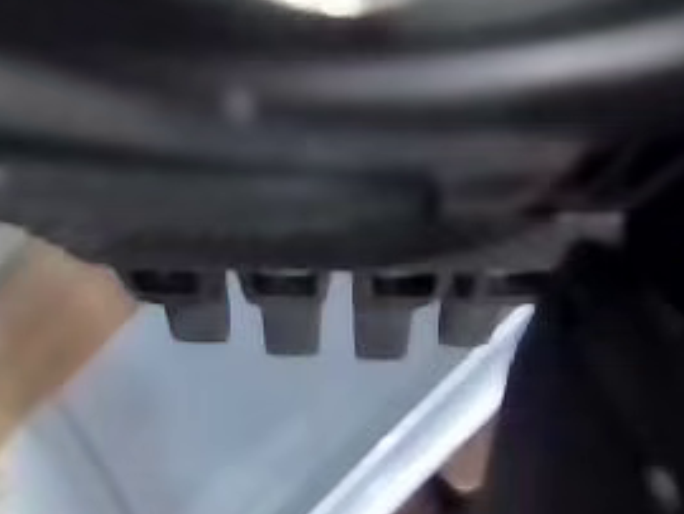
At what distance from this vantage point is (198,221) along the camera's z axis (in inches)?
2.67

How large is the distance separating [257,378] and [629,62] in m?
0.464

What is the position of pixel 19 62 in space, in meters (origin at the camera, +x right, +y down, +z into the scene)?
(-0.019, -0.011, 0.048)

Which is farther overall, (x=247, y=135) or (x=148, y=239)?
(x=148, y=239)

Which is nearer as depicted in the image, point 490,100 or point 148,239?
point 490,100

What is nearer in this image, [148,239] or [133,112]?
[133,112]

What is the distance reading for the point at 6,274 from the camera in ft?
2.626

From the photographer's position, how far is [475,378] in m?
0.403

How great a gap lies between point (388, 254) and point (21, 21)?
1.54 inches

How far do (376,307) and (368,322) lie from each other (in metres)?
0.023

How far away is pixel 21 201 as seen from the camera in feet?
0.205

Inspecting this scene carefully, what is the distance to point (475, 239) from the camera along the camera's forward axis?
0.229ft

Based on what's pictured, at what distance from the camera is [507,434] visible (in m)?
0.066

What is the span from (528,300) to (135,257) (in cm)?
5.0

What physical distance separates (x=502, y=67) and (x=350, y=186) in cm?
1.5

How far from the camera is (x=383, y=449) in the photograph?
40.9cm

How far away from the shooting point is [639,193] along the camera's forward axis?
0.058 m

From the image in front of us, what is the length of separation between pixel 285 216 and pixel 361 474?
36.6 centimetres

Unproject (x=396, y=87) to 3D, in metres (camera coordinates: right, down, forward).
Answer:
(0.003, -0.010, 0.049)

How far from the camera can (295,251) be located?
0.078 meters

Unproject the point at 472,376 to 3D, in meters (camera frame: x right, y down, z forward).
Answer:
(0.071, 0.065, 0.404)
